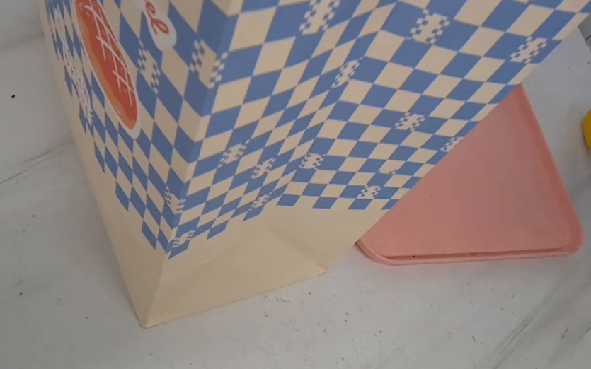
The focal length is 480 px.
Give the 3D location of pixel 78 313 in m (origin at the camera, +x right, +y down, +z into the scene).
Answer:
(-0.141, 0.079, 0.290)

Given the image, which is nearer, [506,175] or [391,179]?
[391,179]

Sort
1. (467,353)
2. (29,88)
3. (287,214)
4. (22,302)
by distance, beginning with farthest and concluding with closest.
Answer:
(467,353)
(29,88)
(22,302)
(287,214)

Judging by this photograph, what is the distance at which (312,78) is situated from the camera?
0.507 feet

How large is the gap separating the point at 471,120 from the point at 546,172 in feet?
1.253

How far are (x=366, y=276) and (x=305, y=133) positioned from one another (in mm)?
238

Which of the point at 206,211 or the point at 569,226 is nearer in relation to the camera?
the point at 206,211

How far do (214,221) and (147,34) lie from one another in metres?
0.080

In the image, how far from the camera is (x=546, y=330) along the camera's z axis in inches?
17.58

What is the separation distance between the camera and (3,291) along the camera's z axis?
278mm

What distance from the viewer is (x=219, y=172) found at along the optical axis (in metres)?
0.169

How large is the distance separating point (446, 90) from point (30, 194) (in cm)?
27.0

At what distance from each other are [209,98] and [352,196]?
0.464 feet

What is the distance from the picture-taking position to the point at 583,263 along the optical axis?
0.513 meters

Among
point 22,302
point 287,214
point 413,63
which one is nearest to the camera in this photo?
point 413,63

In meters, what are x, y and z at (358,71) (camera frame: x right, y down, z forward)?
(0.020, -0.033, 0.165)

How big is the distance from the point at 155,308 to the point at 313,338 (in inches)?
5.17

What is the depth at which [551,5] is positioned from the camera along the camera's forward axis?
17.5 centimetres

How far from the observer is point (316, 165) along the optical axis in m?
0.209

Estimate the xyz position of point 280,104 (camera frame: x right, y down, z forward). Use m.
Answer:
(-0.005, -0.022, 0.157)

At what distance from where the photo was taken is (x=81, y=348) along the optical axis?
0.919 feet

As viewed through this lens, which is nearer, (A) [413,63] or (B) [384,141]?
(A) [413,63]

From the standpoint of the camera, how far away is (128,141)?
0.638 feet
